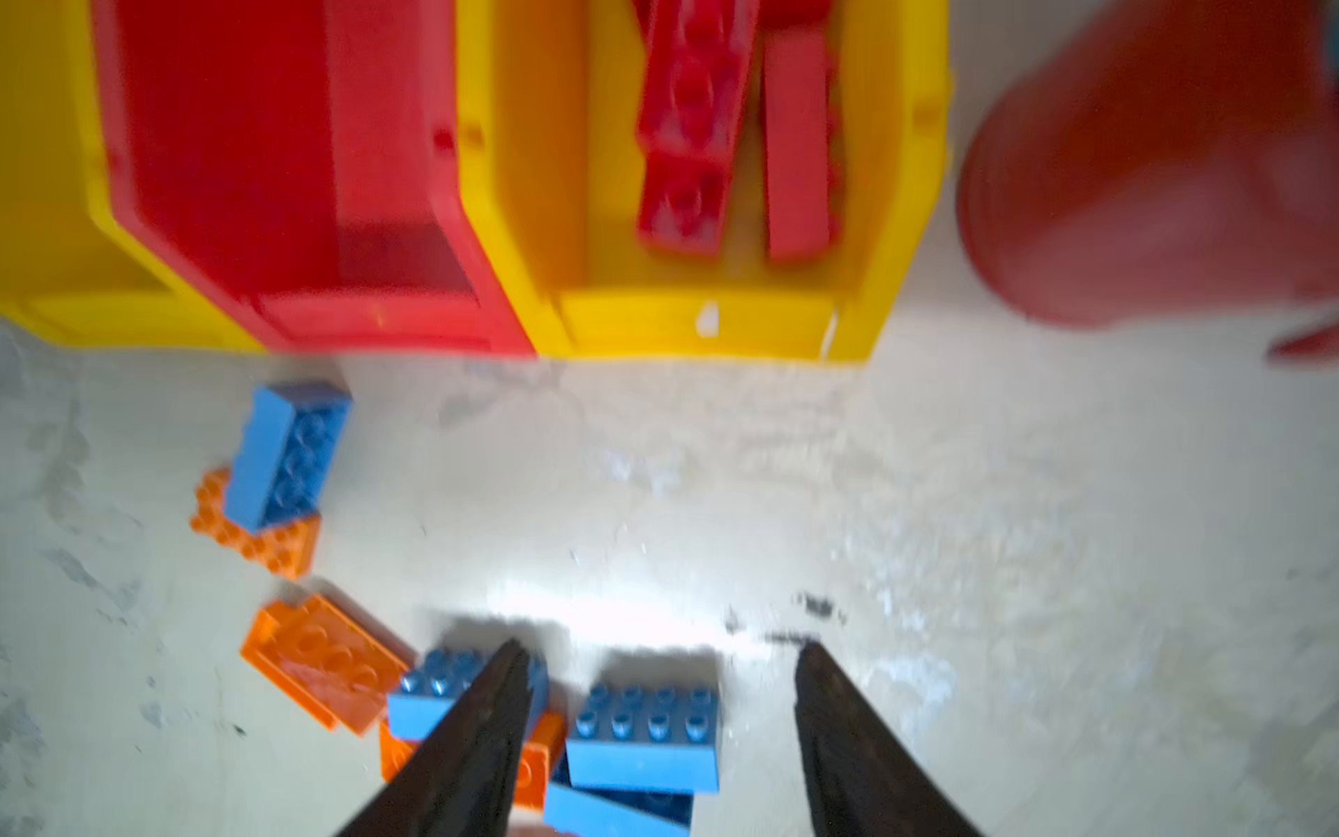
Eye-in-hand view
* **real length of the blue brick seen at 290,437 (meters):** 0.07
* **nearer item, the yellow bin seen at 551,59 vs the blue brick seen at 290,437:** yellow bin
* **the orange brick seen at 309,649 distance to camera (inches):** 9
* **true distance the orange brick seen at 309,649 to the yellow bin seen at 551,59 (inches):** 11
